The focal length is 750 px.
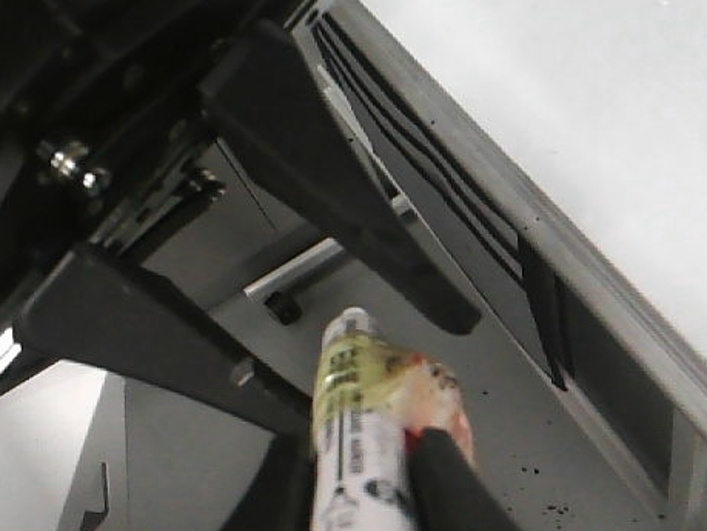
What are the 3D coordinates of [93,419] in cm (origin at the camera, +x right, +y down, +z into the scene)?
(-17.0, 10.1, 49.4)

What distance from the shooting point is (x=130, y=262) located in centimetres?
17.5

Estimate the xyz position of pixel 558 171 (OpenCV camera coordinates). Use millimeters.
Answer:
(86, -39, 316)

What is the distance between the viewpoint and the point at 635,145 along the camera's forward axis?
283 millimetres

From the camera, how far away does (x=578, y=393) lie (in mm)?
682

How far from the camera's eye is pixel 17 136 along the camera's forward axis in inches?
5.89

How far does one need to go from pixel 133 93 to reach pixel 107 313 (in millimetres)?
49

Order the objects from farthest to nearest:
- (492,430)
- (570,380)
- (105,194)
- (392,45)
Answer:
(492,430)
(570,380)
(392,45)
(105,194)

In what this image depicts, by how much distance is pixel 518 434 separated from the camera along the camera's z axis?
120.9 centimetres

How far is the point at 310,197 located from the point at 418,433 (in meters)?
0.07

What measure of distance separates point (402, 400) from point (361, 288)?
132.2 cm

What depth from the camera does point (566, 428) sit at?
1.16 meters

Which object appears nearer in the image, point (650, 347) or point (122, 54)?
point (122, 54)

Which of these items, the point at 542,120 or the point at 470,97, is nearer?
the point at 542,120

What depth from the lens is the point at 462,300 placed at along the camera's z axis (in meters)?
0.17

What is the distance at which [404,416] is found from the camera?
114 mm

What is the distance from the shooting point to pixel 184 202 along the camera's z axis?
0.611 ft

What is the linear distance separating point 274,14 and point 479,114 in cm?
19.9

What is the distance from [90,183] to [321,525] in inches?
3.81

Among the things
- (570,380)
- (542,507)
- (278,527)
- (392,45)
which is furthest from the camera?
(542,507)

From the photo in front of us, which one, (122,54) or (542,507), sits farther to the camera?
(542,507)

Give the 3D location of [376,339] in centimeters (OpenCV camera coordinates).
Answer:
(0.4, 1.4, 14.2)
